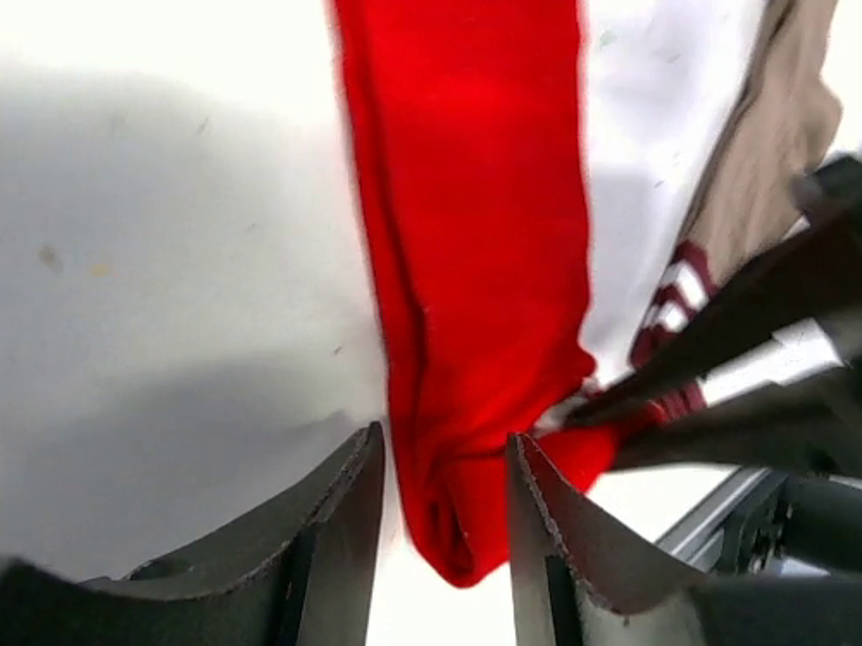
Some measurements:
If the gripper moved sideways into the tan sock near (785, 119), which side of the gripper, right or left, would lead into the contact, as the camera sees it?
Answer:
right
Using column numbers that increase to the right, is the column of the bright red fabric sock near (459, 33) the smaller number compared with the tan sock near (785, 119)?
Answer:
yes
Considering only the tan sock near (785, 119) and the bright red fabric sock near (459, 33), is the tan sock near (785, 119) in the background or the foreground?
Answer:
the background
